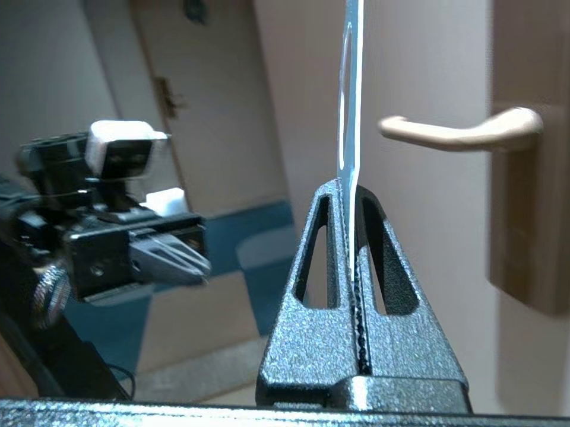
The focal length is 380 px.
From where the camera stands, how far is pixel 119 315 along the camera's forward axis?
2043 mm

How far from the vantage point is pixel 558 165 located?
0.253m

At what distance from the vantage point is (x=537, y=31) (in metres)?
0.237

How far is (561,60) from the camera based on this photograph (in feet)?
0.750

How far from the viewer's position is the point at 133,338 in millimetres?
1804

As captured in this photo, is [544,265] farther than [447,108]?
No

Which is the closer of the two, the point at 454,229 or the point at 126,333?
the point at 454,229

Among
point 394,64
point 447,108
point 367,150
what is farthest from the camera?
point 367,150

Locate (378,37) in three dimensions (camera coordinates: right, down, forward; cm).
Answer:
(11.1, -21.0, 44.9)

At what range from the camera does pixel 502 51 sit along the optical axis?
0.267m

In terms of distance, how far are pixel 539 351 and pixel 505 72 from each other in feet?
0.822

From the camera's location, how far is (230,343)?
159.8 centimetres

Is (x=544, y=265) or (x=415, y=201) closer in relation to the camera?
(x=544, y=265)

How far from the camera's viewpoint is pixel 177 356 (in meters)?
1.604

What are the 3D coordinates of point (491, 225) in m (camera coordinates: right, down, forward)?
(0.190, 0.011, 0.339)

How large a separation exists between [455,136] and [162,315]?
1.893 meters

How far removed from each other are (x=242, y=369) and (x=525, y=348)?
1244 mm

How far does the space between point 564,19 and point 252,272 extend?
197.7 cm

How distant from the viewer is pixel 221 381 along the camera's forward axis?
1411mm

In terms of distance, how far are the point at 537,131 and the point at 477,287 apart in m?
0.201

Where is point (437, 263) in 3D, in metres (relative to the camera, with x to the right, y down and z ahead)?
(0.186, 0.060, 0.456)

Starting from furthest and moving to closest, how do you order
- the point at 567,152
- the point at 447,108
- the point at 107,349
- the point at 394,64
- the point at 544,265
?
the point at 107,349 → the point at 394,64 → the point at 447,108 → the point at 544,265 → the point at 567,152

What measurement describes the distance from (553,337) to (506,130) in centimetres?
19.0
